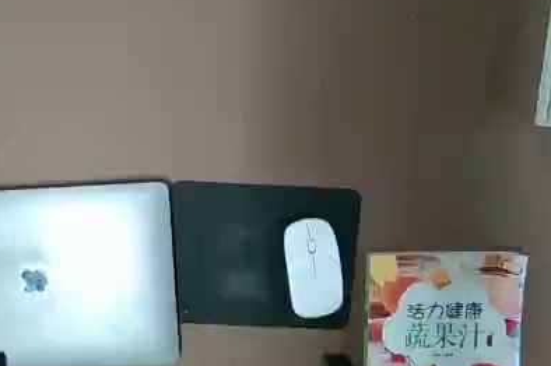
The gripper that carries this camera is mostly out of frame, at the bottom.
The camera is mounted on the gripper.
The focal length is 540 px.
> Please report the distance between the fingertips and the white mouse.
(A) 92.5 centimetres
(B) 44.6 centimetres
(B)
